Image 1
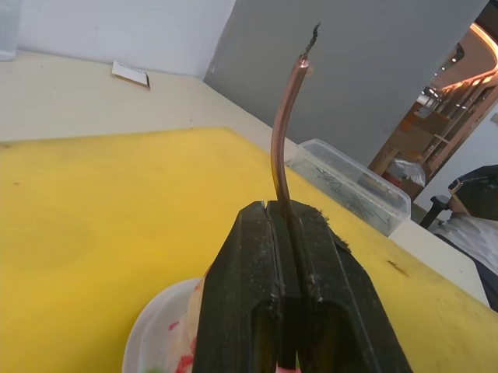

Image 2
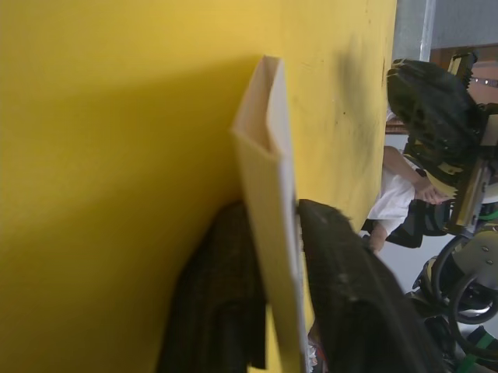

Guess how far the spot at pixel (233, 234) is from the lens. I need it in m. That's 0.068 metres.
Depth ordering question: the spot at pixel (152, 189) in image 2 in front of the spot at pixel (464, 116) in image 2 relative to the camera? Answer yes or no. yes
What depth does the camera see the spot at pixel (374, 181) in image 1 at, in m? 0.585 metres, roughly.
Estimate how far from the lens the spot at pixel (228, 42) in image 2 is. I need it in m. It's roughly 0.072 metres from the lens.
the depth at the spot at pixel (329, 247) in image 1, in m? The depth is 0.066 metres.
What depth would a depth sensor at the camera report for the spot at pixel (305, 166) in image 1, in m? I'd estimate 0.500 metres.
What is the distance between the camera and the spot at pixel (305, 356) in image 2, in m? 0.076 metres from the camera.
